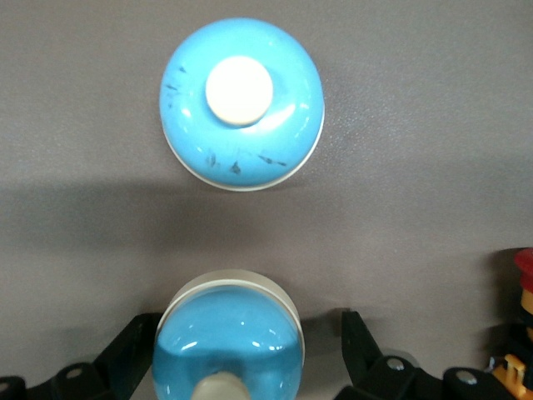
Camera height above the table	137 mm
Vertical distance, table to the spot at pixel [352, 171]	0 mm
